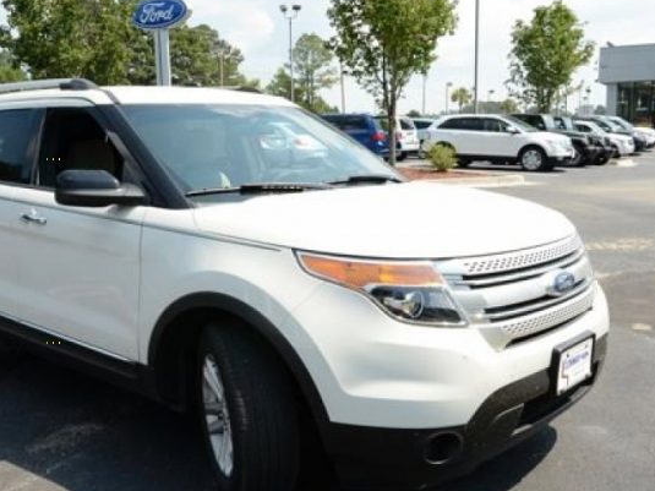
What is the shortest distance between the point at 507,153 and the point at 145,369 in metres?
23.0

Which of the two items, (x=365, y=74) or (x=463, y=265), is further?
(x=365, y=74)

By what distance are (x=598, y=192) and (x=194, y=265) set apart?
52.4ft

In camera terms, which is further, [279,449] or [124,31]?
[124,31]

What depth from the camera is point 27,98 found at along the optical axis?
4.65m

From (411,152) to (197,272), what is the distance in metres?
28.0

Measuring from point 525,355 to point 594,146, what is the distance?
2613 centimetres

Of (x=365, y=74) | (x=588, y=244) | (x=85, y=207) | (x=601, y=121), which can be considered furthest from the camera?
(x=601, y=121)

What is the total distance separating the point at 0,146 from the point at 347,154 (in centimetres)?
211

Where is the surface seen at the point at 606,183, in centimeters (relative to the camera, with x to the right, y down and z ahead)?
(714, -159, 2075)

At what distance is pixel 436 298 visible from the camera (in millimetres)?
2930

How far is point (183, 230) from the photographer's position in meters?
3.43

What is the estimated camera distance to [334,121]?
85.3 feet

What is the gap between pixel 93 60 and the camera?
2978cm

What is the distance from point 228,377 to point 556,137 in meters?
23.4

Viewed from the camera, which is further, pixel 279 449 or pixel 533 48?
pixel 533 48

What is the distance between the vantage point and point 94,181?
352cm

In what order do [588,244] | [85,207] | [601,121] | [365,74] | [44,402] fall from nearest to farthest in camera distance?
1. [85,207]
2. [44,402]
3. [588,244]
4. [365,74]
5. [601,121]

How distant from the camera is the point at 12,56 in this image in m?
30.1

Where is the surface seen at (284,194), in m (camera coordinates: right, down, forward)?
(-0.20, -0.24, 3.71)

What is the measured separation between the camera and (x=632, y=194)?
1754 cm

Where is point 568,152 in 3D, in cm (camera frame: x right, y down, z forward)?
(743, -286, 2500)

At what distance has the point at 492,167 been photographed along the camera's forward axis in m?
27.2
